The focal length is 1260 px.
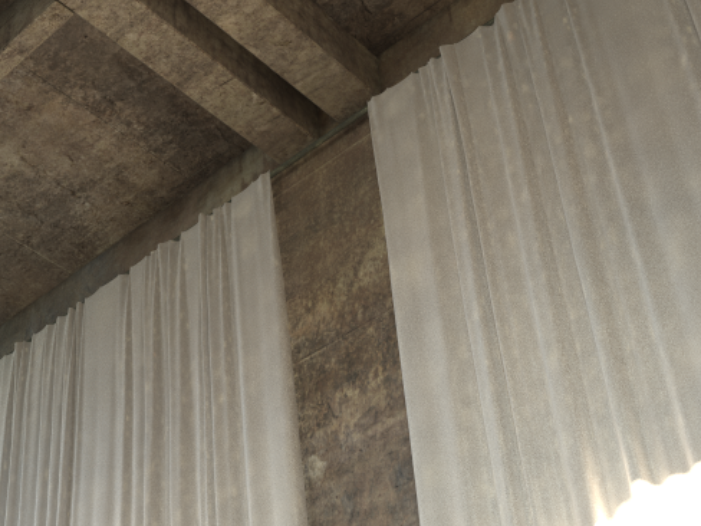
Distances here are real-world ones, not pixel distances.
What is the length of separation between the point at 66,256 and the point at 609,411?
22.2 feet

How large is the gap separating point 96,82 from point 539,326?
4.82 meters

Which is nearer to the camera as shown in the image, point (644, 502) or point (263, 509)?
point (644, 502)

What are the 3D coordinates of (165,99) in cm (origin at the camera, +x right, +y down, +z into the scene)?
(-163, -144, 1116)

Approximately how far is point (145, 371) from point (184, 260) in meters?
1.10

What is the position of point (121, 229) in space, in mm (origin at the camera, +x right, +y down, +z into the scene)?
(-2263, -338, 12376)

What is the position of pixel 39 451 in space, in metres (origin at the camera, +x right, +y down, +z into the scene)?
(-2.85, 1.73, 11.32)

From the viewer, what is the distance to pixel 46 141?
37.4 ft

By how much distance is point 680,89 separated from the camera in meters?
8.37

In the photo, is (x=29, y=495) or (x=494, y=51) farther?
(x=29, y=495)

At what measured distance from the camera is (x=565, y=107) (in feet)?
29.6

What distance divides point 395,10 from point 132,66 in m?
2.27

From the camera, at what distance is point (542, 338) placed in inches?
317

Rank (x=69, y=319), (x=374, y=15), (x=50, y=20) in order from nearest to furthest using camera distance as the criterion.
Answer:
(x=50, y=20)
(x=374, y=15)
(x=69, y=319)

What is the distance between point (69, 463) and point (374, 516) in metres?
3.63

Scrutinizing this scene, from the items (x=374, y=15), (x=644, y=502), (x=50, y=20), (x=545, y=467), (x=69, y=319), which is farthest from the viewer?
(x=69, y=319)

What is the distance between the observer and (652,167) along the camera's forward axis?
26.9 feet

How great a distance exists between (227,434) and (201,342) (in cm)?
104

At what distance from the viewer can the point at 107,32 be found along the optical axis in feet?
32.3

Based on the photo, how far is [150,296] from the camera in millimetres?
11291

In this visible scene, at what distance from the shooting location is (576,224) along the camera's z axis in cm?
832

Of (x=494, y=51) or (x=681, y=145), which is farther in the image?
(x=494, y=51)

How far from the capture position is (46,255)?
41.2 feet
